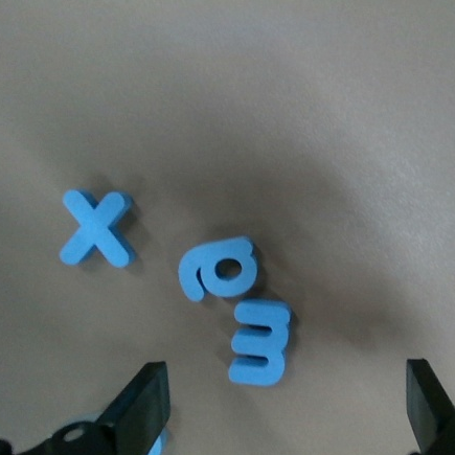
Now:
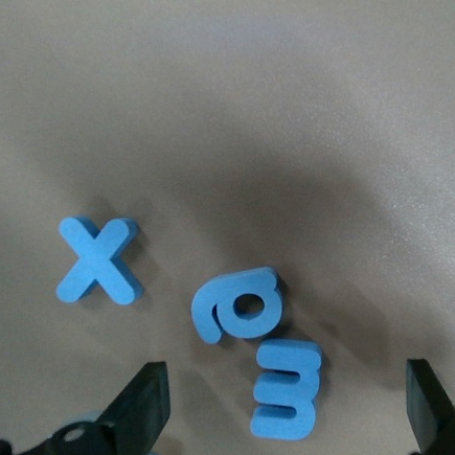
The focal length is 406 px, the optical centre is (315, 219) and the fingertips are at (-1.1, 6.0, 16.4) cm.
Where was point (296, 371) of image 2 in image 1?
[268, 326]
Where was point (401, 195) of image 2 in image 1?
[360, 176]
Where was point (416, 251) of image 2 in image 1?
[373, 225]
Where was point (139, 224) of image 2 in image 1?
[133, 197]
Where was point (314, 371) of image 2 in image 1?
[284, 326]
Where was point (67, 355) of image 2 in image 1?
[68, 313]
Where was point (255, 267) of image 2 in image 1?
[235, 236]
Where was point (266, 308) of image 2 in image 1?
[243, 271]
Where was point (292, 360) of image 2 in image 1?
[265, 316]
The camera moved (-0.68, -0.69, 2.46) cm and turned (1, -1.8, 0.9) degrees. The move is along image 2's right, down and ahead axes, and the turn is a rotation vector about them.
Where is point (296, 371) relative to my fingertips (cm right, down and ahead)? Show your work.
Same point in image 1: (268, 326)
Lens distortion: small
With the camera's turn undone = (268, 326) rotated by (-1, 1.8, -0.9) degrees = (282, 334)
Parallax in y = 334 - 371 = -37 px
Pixels from centre = 334 - 219 = 115 px
Depth = (focal length × move down - pixels from centre × move ahead) / parallax = (406 × (-0.69) - 115 × 2.46) / (-37) = (-280.14 - 282.9) / (-37) = -563.04 / (-37) = 15.2 cm
Right of the camera = (x - centre x) × depth / focal length = (296 - 315) × 15.2 / 406 = -0.7 cm
Down from the camera = (y - centre y) × depth / focal length = (371 - 219) × 15.2 / 406 = 5.7 cm
From the fingertips = (right, down, depth) - fingertips = (-0.7, 5.7, 15.2) - (-1.1, 6.0, 16.4) = (0.4, -0.3, -1.2) cm
Between the fingers? yes
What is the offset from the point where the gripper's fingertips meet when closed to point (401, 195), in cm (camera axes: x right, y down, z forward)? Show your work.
Same point in image 1: (360, 176)
Lens distortion: small
With the camera's turn undone = (360, 176) rotated by (-1, 1.8, -0.9) degrees = (372, 182)
Parallax in x = 372 - 401 = -29 px
Pixels from centre = 372 - 315 = 57 px
Depth = (focal length × move right - pixels from centre × move ahead) / parallax = (406 × (-0.68) - 57 × 2.46) / (-29) = (-276.08 - 140.22) / (-29) = -416.3 / (-29) = 14.4 cm
Right of the camera = (x - centre x) × depth / focal length = (401 - 315) × 14.4 / 406 = 3.1 cm
Down from the camera = (y - centre y) × depth / focal length = (195 - 219) × 14.4 / 406 = -0.9 cm
From the fingertips = (right, down, depth) - fingertips = (3.1, -0.9, 14.4) - (-1.1, 6.0, 16.4) = (4.2, -6.9, -2.0) cm
Between the fingers? no
